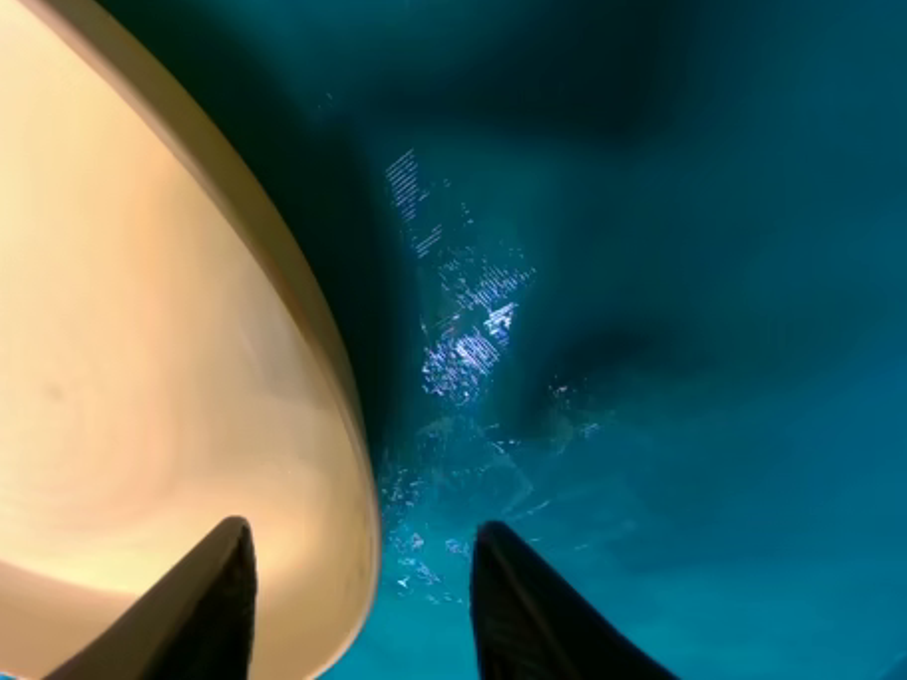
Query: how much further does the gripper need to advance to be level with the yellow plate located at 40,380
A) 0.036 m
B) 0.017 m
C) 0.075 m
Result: A
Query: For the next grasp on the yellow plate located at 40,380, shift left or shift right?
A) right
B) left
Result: B
